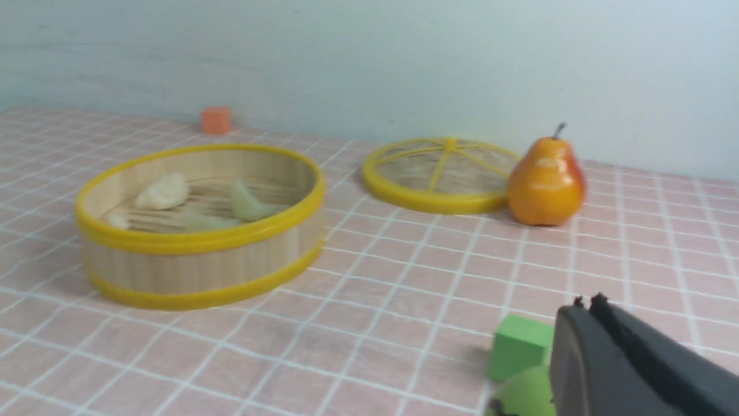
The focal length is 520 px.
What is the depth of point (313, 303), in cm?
39.6
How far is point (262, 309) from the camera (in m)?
0.390
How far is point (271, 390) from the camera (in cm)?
31.8
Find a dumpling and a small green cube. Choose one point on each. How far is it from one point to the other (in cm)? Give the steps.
Dumpling: pixel (165, 194), depth ≈ 52.2 cm
Small green cube: pixel (524, 335), depth ≈ 29.8 cm
Difference across the image ≈ 30.4 cm
Depth difference = 52.2 − 29.8 = 22.4 cm
Distance = √(difference across the image² + depth difference²) = √(30.4² + 22.4²) = 37.8 cm
